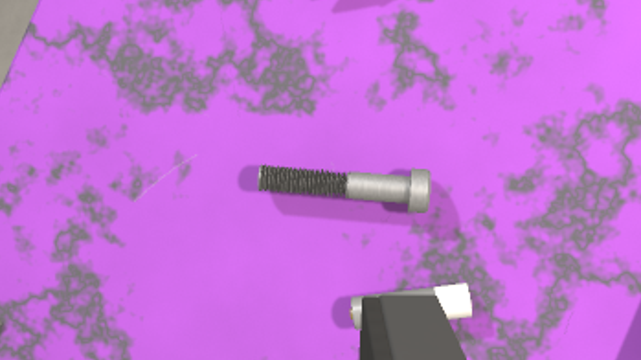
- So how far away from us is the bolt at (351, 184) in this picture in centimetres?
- 36.2 cm.
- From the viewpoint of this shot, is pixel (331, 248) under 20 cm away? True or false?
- false
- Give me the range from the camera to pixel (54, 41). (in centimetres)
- The depth is 38.1 cm.
